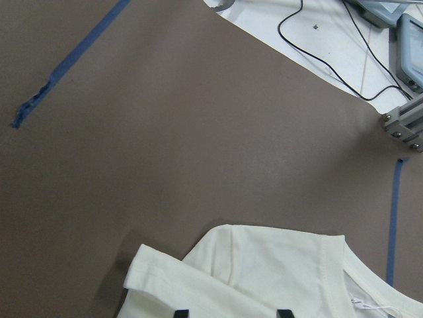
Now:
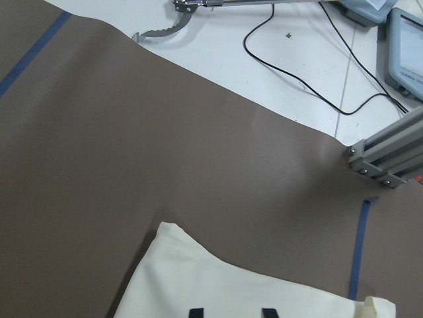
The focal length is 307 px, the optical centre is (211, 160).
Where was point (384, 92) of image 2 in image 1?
[396, 85]
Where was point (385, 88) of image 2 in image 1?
[397, 81]
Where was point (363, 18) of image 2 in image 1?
[378, 19]
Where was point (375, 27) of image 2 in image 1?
[387, 29]
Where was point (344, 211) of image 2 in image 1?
[382, 166]
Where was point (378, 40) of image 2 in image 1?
[389, 40]
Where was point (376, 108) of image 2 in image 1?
[390, 98]
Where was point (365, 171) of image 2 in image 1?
[399, 134]
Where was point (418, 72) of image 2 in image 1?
out of view
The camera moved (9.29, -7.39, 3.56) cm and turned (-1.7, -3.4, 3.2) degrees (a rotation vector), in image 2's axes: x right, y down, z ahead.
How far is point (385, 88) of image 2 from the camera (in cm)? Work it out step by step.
In image 1: (397, 81)
Lens distortion: small
Corrected for the turn = (397, 81) rotated by (1.7, 3.4, -3.2) degrees = (419, 57)
Parallax in x = 419 - 385 = 34 px
Pixels from centre = 419 - 211 = 208 px
Depth = (focal length × move right - pixels from centre × move ahead) / parallax = (307 × 9.29 - 208 × 3.56) / 34 = (2852.03 - 740.48) / 34 = 2111.55 / 34 = 62.1 cm
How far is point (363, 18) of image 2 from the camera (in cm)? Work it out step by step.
In image 1: (378, 19)
Lens distortion: small
Corrected for the turn = (378, 19) rotated by (1.7, 3.4, -3.2) degrees = (396, -7)
Parallax in x = 396 - 363 = 33 px
Pixels from centre = 396 - 211 = 185 px
Depth = (focal length × move right - pixels from centre × move ahead) / parallax = (307 × 9.29 - 185 × 3.56) / 33 = (2852.03 - 658.6) / 33 = 2193.43 / 33 = 66.5 cm
